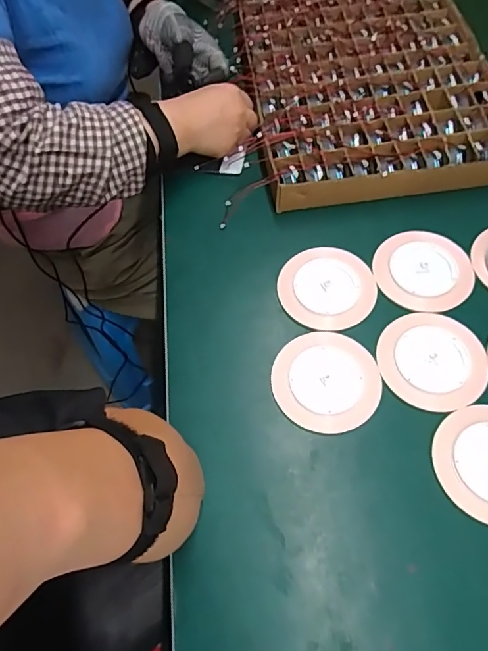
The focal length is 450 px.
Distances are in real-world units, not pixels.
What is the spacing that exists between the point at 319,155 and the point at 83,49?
0.30m

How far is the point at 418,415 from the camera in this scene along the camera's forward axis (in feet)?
1.36

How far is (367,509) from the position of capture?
0.38 meters

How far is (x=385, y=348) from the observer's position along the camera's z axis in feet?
1.46

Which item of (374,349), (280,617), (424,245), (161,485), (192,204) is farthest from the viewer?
(192,204)

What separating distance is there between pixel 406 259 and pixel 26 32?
0.46 metres

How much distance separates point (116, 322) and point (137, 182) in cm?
40.6

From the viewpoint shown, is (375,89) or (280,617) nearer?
(280,617)

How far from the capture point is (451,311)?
0.47 m

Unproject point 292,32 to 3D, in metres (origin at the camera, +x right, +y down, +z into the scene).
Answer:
(0.066, -0.402, 0.639)

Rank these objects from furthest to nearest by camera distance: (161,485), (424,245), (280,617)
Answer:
(424,245) > (280,617) > (161,485)

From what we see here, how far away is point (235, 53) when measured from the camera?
0.64 meters

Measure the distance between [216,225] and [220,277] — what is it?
69 mm

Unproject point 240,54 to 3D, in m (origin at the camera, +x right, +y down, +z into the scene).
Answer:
(-0.006, -0.363, 0.621)

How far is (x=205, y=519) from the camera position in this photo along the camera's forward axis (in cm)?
37.8

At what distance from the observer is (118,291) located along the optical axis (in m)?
0.74

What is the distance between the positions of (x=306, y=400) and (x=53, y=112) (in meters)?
0.36

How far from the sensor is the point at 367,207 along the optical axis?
53.9 cm

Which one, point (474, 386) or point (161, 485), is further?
point (474, 386)

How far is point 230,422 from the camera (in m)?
0.42

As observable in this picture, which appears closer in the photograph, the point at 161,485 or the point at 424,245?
the point at 161,485

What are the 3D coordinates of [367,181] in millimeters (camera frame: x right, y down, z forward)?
(134, -157, 504)

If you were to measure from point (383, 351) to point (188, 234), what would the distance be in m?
0.26
